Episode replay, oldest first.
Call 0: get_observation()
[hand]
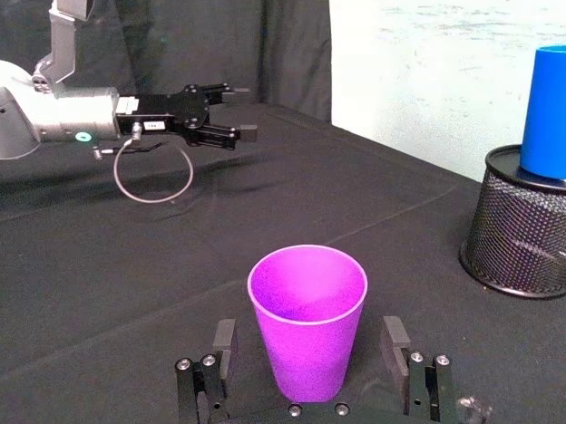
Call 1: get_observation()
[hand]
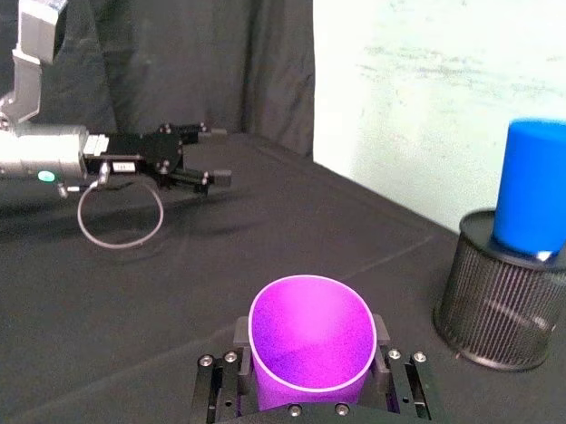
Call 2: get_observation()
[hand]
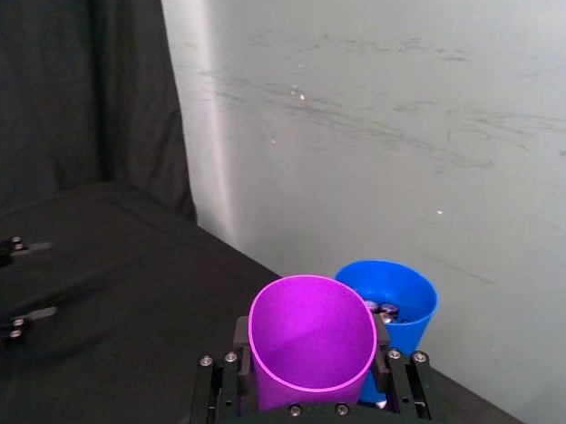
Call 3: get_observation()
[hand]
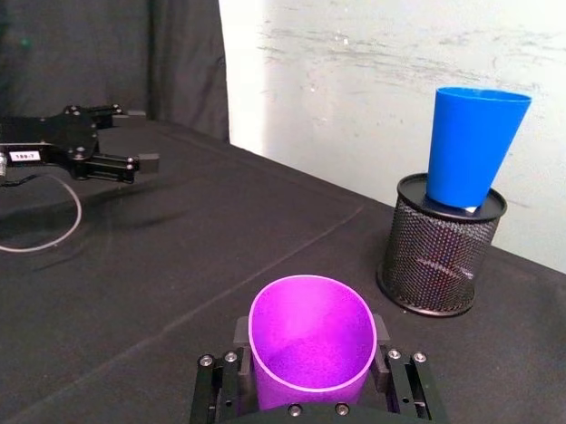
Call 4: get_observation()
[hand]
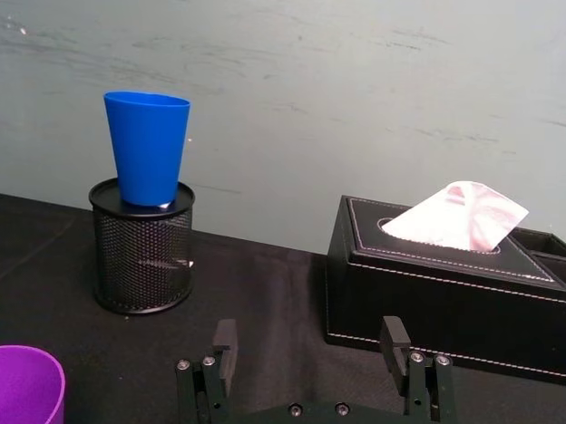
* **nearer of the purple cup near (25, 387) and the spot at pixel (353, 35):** the purple cup near (25, 387)
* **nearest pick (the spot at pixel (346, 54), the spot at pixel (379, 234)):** the spot at pixel (379, 234)
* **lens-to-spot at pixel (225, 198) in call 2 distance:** 108.1 cm
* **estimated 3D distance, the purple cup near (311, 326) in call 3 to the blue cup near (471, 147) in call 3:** 17.1 cm
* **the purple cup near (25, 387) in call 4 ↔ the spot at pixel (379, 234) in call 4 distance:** 26.4 cm
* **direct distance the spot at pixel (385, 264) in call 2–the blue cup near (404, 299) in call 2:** 2.7 cm
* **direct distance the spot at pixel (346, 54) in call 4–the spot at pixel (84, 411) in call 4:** 58.4 cm
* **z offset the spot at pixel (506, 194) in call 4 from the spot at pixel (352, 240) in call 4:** 35.9 cm
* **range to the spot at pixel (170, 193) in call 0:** 47.6 cm
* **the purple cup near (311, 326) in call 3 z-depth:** 17.3 cm
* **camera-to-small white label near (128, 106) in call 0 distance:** 38.8 cm
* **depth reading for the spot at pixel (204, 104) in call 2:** 98.4 cm
